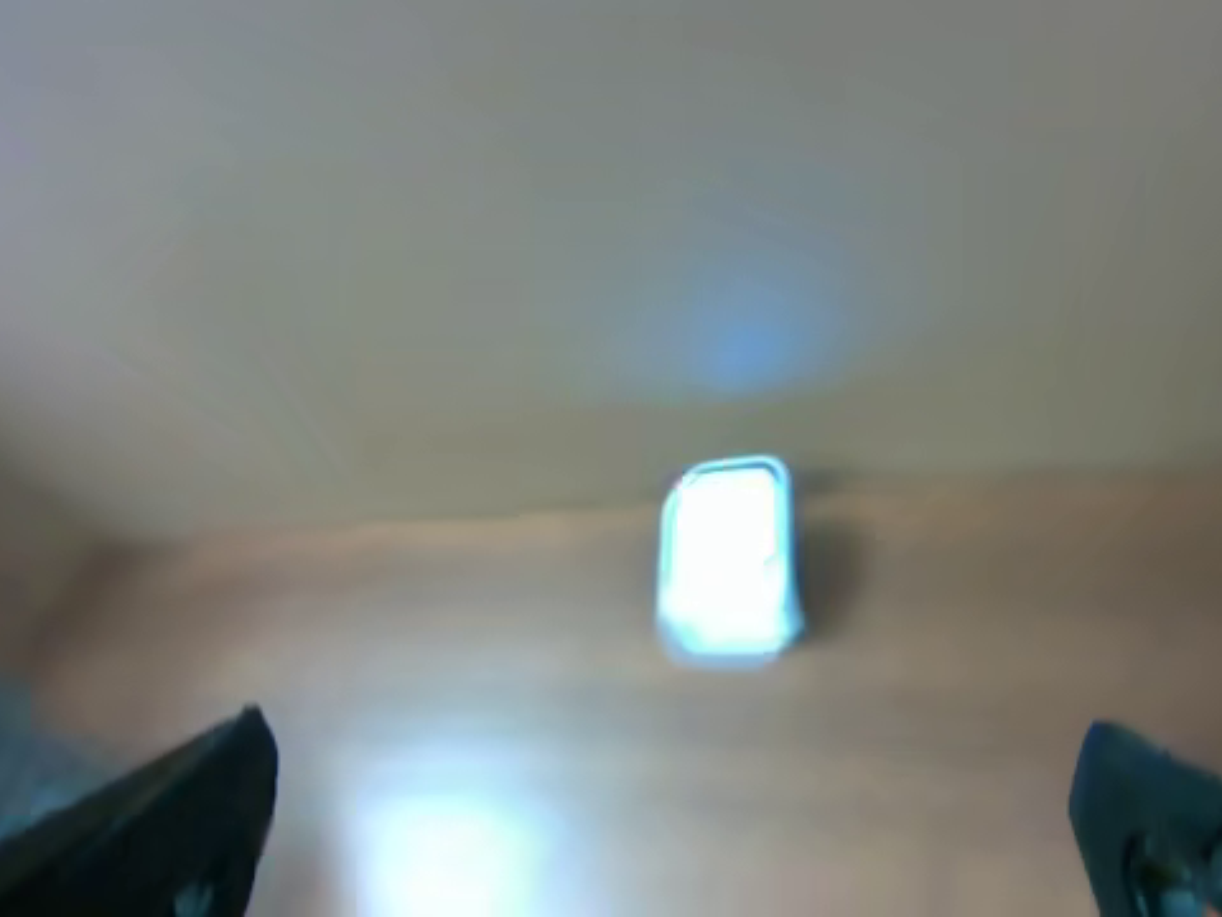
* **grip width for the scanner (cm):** 10.6
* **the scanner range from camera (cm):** 61.8
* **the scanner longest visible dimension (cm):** 16.1
